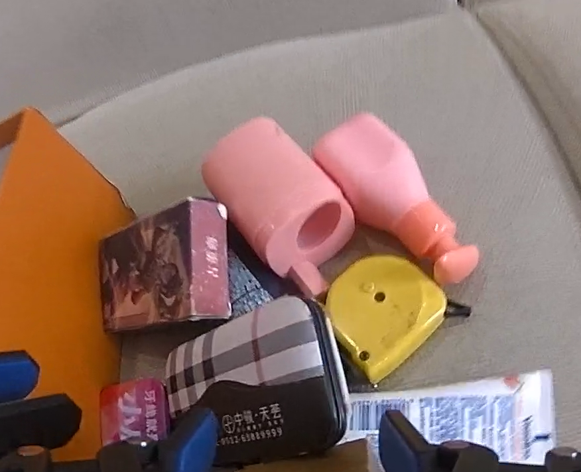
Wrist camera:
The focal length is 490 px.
Query: Find the depth of the spot at (532, 410). In inches, please.
Result: 7.4 inches
Query: Which is at less depth: the spot at (482, 459) or the spot at (408, 378)?
Result: the spot at (482, 459)
Query: For this image, determine the depth of the spot at (399, 373). In inches, please.
Result: 8.7 inches
Query: What depth would a depth sensor at the camera report for the spot at (363, 390)? In inches, please.
Result: 8.6 inches
